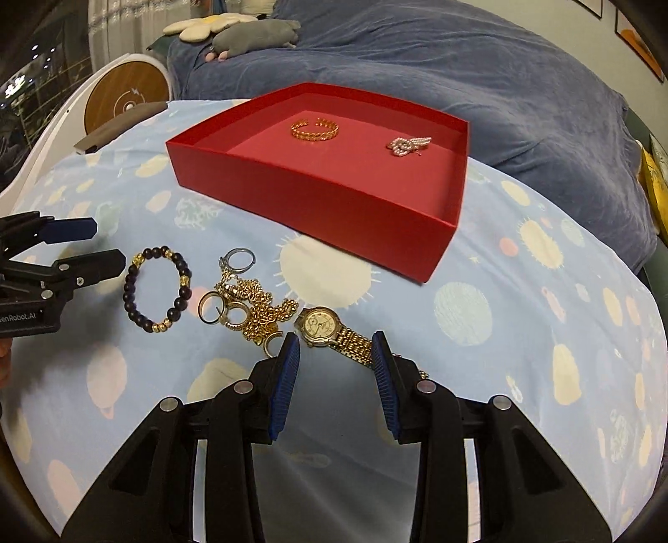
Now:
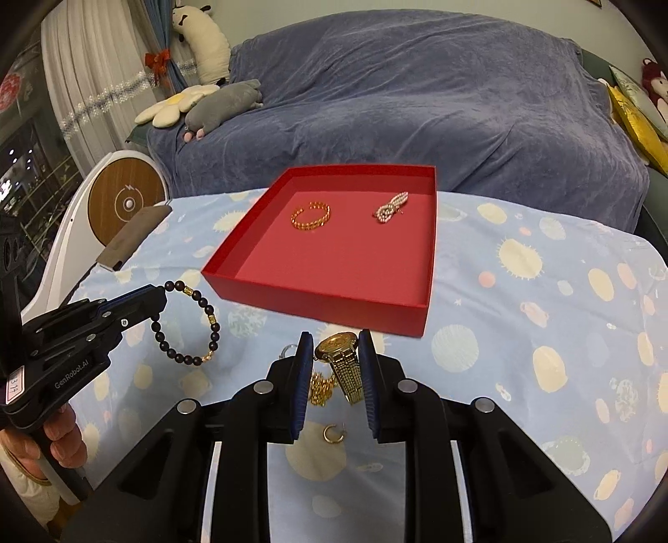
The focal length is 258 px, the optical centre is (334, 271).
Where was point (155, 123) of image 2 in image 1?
[181, 36]
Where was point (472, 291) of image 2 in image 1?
[490, 254]
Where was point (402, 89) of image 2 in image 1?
[441, 71]
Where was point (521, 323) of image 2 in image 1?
[541, 310]
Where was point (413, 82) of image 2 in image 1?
[455, 69]
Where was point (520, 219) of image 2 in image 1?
[543, 210]
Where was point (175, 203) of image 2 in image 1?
[174, 103]
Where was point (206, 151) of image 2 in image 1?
[223, 72]
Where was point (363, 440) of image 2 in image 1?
[310, 413]
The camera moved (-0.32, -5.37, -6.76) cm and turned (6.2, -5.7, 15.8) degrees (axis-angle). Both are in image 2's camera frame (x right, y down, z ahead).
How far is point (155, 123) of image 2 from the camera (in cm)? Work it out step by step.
Match in image 1: (181, 36)
Lens distortion: too large to triangulate
Estimated depth ≈ 90.7 cm
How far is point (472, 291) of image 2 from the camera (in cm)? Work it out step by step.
Match in image 1: (490, 254)
Lens distortion: too large to triangulate
Estimated depth ≈ 24.1 cm
